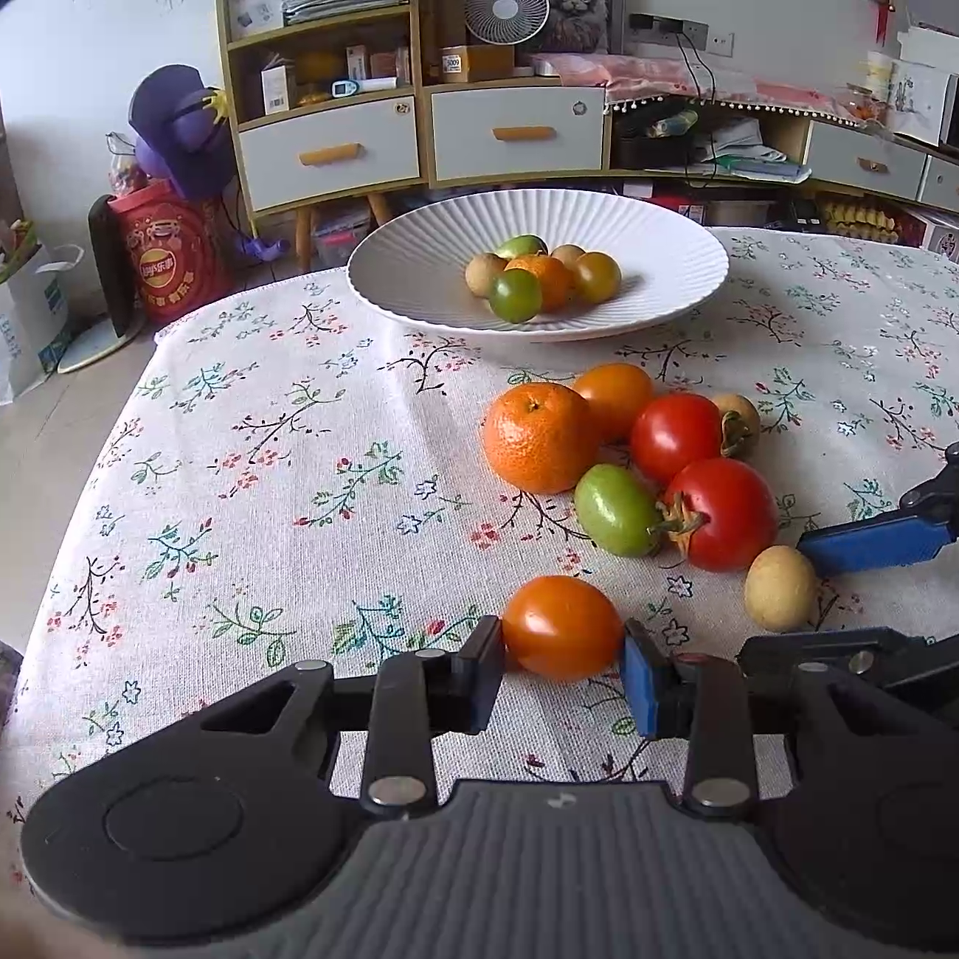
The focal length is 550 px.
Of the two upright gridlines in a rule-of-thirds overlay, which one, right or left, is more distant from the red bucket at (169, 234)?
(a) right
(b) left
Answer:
a
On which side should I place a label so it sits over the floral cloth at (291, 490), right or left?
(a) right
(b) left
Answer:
b
